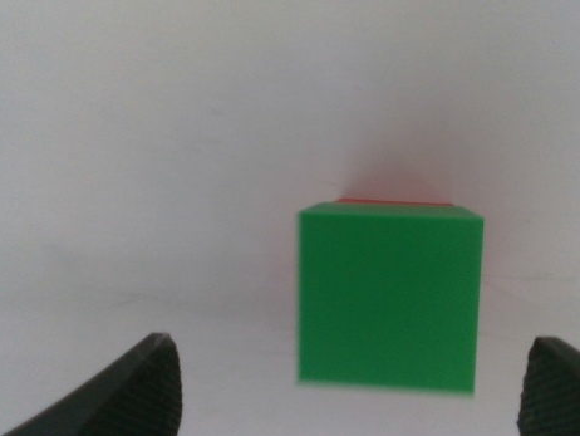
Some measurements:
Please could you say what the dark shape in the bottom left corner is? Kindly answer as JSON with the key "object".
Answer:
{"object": "black gripper finger"}
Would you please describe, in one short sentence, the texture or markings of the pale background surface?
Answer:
It looks smooth and mostly plain, with a few faint, blurry streaks.
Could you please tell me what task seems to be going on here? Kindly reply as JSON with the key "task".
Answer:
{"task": "lining up a gripper with a green block, apparently to pick it up or having just placed it"}
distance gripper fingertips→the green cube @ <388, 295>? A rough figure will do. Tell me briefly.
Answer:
The gap from the gripper tips to the green cube @ <388, 295> is around 30 mm.
